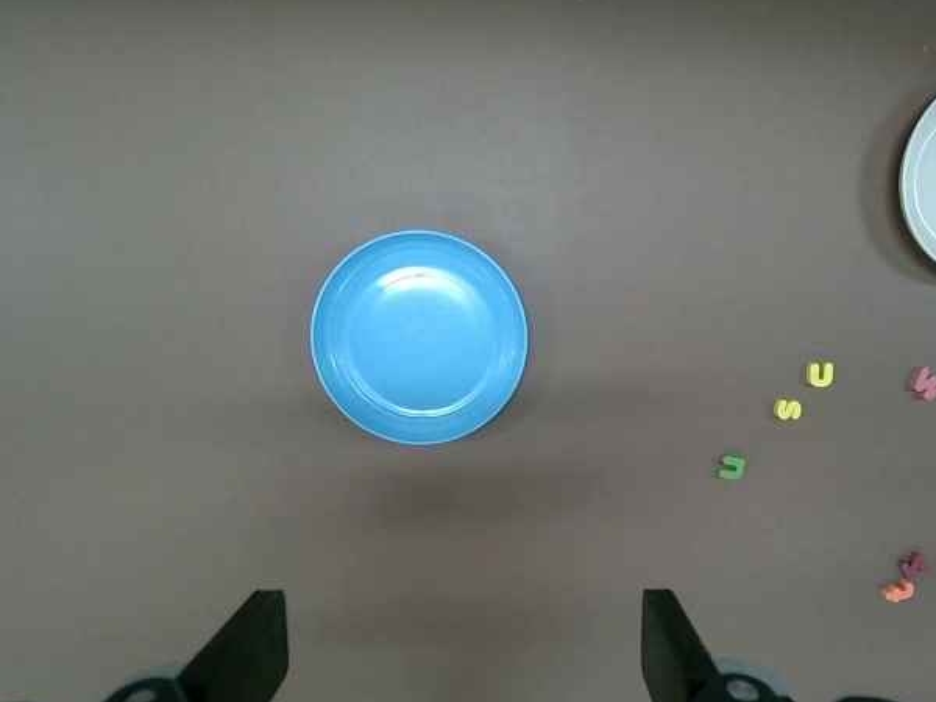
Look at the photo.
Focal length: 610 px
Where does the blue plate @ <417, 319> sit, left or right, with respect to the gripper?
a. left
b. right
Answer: a
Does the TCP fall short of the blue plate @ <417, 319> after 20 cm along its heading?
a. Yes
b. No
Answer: a
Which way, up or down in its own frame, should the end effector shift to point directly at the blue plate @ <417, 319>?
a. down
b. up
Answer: b
